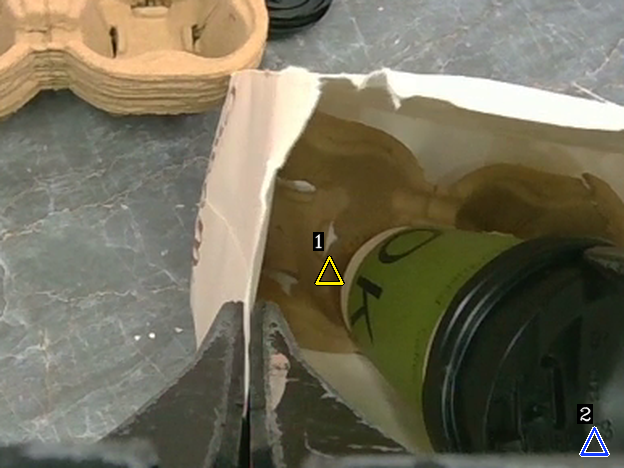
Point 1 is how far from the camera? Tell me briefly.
Depth: 31.7 cm.
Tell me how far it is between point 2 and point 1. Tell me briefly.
Around 13.6 cm, point to point.
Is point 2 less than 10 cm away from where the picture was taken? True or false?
False
